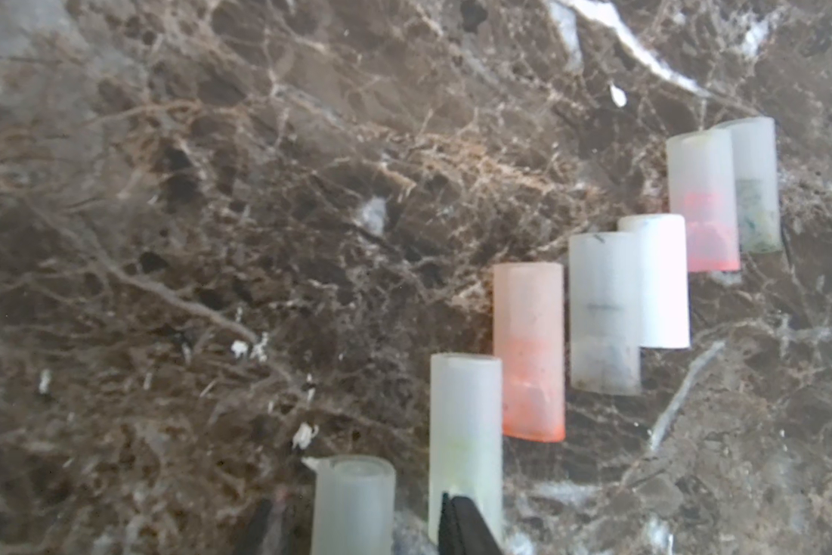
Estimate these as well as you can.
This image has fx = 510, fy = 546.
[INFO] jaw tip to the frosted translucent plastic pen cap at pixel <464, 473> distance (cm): 2.3
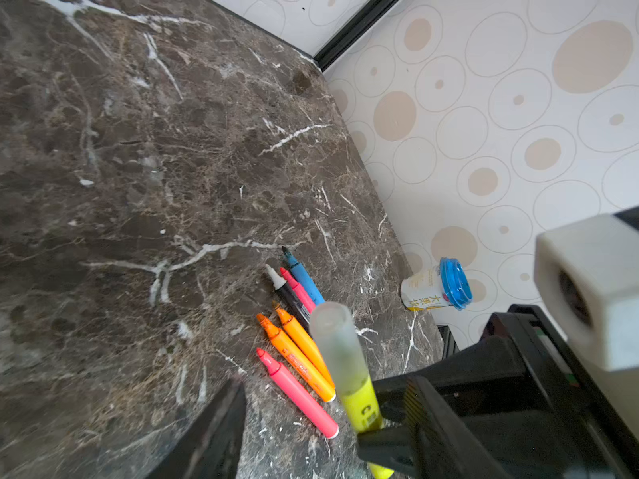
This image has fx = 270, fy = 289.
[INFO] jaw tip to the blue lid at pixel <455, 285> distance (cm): 44.9
